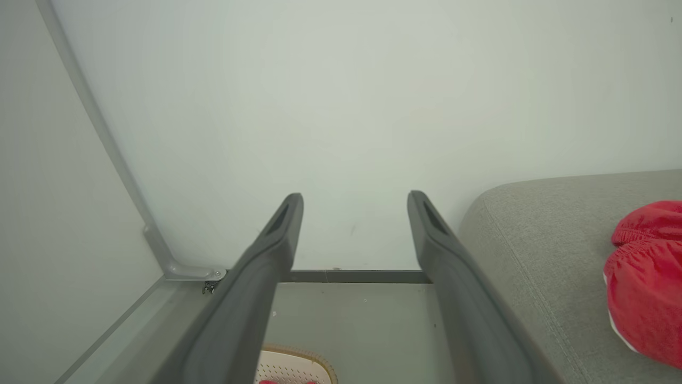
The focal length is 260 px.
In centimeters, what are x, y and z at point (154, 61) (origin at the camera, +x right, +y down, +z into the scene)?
(-39.4, -27.4, 55.2)

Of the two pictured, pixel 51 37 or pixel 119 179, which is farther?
pixel 119 179

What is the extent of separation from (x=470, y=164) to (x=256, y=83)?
460 millimetres

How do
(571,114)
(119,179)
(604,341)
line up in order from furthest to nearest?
1. (119,179)
2. (571,114)
3. (604,341)

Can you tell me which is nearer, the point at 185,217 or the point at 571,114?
the point at 571,114

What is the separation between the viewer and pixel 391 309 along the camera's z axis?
2.161ft

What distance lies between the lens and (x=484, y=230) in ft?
1.355

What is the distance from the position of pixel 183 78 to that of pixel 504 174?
694 millimetres

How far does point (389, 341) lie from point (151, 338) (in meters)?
0.622

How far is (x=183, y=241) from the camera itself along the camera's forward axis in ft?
2.585

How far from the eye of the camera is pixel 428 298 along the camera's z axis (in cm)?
66.6

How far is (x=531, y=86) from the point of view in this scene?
0.446 m

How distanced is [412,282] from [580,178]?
432mm

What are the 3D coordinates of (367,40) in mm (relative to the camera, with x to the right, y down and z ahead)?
(49, -263, 463)

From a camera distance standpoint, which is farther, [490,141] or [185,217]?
[185,217]

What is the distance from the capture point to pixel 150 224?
2.458 ft

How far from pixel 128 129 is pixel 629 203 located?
3.177 ft

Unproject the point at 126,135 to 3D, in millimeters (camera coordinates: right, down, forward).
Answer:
(-536, -136, 653)

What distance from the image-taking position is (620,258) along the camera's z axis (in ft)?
0.710

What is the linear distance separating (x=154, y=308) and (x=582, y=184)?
40.91 inches

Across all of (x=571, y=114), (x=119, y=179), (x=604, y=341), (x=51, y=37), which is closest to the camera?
(x=604, y=341)

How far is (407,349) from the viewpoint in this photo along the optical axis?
0.566 meters

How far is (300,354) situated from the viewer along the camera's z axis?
1.470 ft
